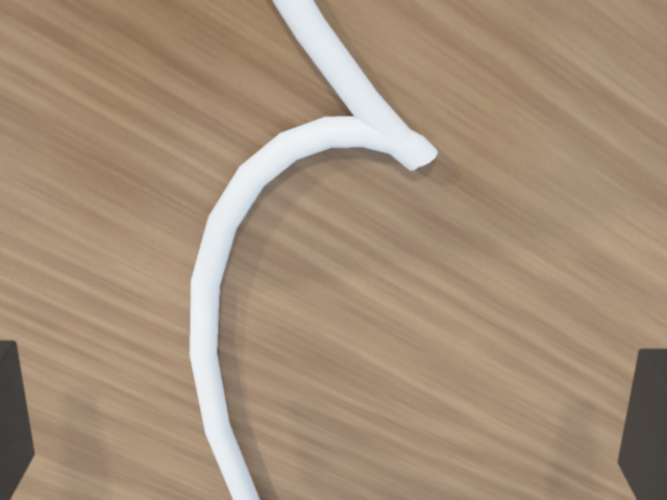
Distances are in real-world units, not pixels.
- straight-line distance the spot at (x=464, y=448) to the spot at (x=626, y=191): 7.7 cm.
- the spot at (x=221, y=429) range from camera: 18.6 cm.
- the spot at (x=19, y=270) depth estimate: 16.8 cm.
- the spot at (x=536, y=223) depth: 17.0 cm.
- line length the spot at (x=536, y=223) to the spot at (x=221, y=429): 8.6 cm.
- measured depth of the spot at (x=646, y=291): 18.0 cm.
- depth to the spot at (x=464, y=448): 20.2 cm.
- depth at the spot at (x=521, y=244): 17.2 cm.
